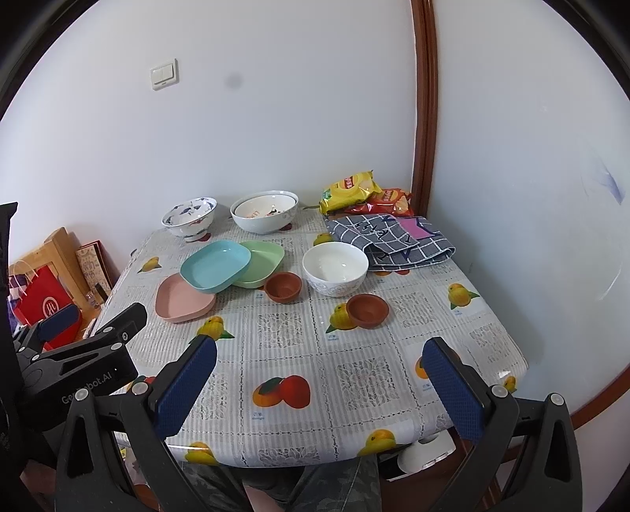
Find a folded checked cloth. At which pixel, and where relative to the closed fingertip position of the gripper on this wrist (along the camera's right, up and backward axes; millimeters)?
(394, 242), offset (172, 97, -420)

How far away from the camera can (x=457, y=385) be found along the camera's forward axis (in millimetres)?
76

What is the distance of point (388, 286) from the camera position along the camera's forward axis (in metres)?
0.473

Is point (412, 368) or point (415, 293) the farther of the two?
point (415, 293)

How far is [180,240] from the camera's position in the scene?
2.140 feet

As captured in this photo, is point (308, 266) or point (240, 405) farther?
point (308, 266)

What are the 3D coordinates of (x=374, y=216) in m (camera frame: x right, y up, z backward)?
(0.140, 0.135, -0.605)

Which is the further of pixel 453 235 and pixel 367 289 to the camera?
pixel 453 235

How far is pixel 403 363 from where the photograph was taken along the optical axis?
1.112 feet

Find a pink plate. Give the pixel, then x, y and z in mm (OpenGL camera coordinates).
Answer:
[183, 301], at (-285, -70, -445)

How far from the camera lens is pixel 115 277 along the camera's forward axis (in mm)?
789

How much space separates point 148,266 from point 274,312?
1.394 feet

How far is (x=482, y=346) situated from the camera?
0.340 meters

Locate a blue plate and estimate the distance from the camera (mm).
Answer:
(215, 265), 486 mm

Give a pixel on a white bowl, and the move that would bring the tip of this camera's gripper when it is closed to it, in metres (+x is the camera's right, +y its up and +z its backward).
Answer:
(334, 267), offset (0.029, 0.038, -0.365)

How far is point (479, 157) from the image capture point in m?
0.491

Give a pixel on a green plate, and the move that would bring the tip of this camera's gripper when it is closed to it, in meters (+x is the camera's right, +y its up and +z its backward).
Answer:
[262,262], offset (-0.133, 0.051, -0.419)

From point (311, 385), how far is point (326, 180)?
633 mm

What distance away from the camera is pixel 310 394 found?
0.309m

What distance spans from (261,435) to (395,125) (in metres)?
0.870

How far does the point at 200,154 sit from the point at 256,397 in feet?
2.258

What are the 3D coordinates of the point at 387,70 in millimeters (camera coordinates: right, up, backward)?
(211, 623, -553)

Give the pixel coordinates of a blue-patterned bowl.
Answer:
[188, 217]
